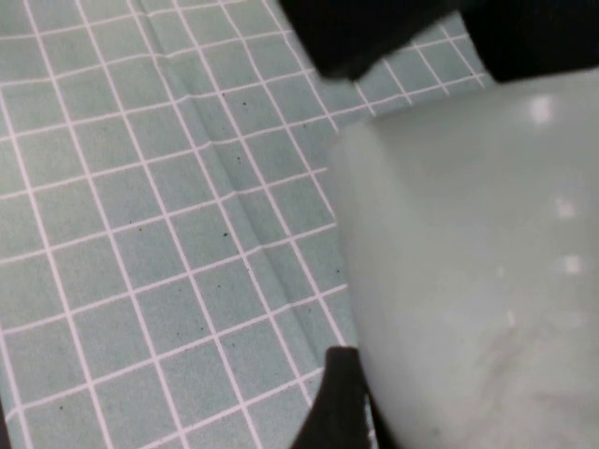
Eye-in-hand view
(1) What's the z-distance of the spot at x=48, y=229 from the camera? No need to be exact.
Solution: 40 centimetres.
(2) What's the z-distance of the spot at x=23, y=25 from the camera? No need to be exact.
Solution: 49 centimetres.
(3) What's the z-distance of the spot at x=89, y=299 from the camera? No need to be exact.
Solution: 38 centimetres.
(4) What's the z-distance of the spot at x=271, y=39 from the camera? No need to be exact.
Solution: 53 centimetres.
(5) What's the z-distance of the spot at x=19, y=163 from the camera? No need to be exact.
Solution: 42 centimetres.
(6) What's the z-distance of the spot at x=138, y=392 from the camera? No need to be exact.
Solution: 36 centimetres.
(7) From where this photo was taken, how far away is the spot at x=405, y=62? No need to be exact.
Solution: 55 centimetres.
